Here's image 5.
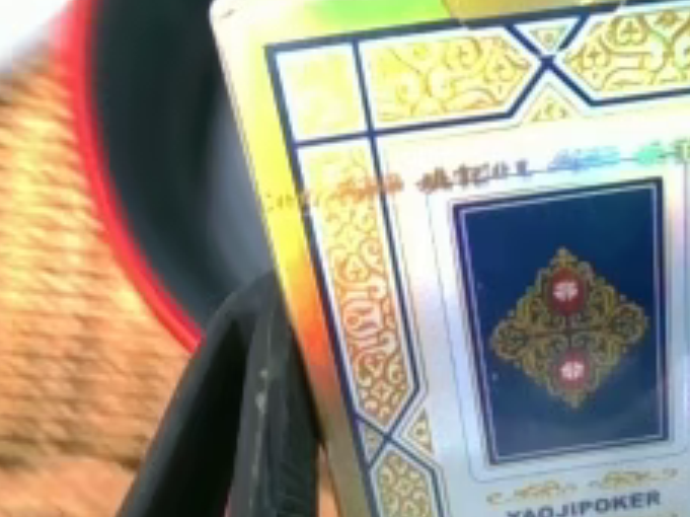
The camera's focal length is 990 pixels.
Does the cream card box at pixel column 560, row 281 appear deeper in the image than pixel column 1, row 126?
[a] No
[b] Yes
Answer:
a
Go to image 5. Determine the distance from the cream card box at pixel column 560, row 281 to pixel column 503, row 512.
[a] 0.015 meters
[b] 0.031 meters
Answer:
b
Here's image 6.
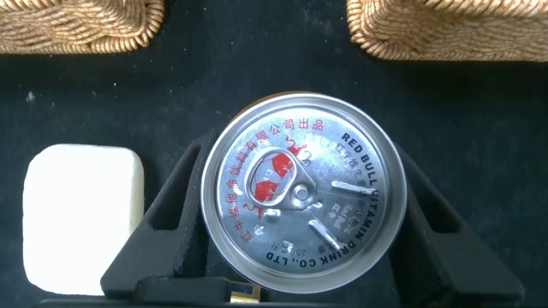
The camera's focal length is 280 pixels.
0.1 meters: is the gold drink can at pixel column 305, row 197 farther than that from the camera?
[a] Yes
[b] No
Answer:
b
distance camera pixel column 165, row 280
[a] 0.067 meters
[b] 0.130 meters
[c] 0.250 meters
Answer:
a
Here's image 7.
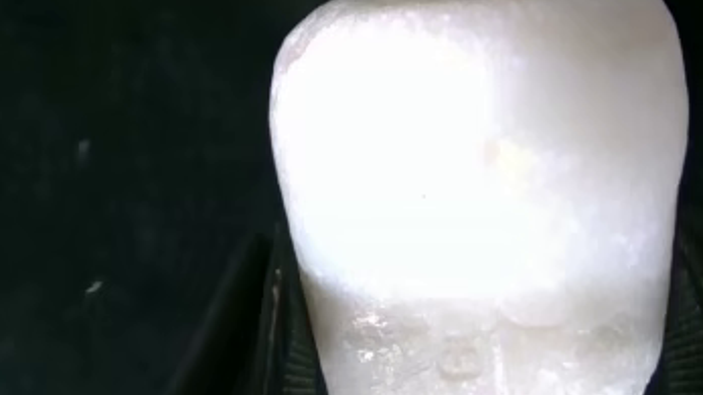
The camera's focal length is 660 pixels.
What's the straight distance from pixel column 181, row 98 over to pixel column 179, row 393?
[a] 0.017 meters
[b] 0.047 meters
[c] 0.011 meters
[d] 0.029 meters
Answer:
b
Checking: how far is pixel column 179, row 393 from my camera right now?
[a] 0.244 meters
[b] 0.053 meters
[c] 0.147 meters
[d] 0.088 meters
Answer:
d
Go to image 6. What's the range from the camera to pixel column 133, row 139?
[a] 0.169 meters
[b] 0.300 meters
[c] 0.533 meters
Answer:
a
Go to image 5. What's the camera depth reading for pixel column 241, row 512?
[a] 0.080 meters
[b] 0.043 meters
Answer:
a
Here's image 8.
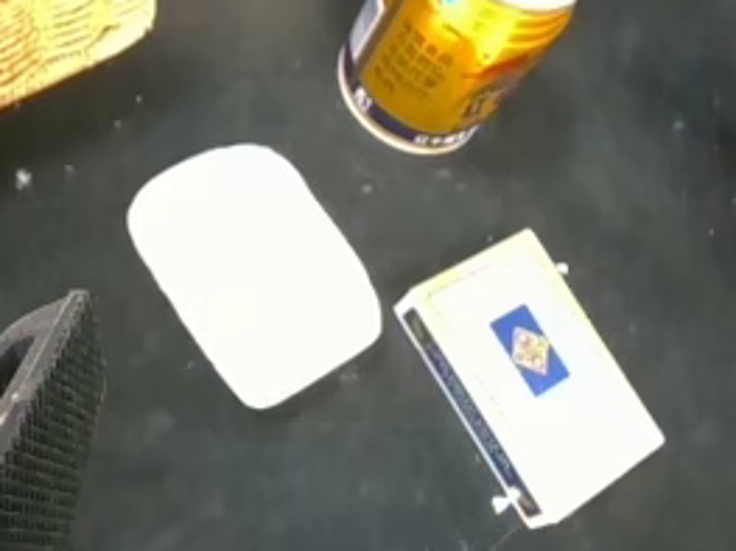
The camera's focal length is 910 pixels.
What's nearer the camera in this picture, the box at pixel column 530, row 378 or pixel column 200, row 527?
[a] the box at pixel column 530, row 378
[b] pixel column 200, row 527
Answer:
b
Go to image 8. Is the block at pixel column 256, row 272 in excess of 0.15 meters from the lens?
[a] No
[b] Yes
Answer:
b
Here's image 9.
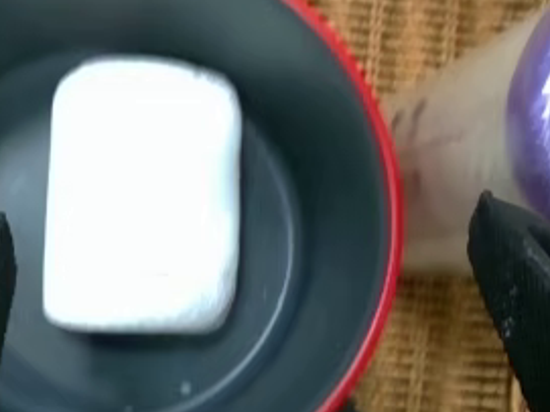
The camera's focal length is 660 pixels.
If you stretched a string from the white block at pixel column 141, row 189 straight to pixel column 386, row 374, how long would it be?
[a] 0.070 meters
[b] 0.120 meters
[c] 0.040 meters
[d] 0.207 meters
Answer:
b
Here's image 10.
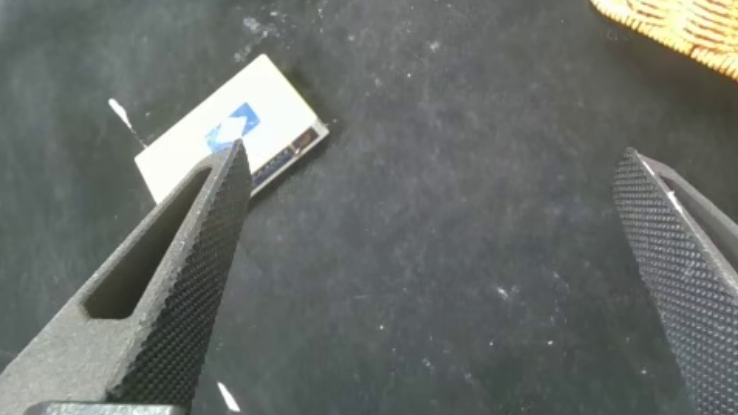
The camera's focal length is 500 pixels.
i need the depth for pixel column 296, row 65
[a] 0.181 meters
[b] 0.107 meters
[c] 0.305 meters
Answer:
c
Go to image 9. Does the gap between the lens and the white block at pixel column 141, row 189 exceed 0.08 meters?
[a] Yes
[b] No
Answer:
a
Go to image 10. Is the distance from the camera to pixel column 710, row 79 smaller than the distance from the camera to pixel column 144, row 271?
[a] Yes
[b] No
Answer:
b
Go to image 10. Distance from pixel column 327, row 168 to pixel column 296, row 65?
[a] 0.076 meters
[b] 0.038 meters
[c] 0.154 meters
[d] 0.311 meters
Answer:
a
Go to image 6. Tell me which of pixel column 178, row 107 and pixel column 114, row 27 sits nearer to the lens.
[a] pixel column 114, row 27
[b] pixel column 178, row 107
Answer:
a
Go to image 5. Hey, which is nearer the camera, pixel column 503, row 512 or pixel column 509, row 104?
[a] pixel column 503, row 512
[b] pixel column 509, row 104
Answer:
b
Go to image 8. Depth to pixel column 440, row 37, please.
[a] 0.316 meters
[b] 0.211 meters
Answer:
a
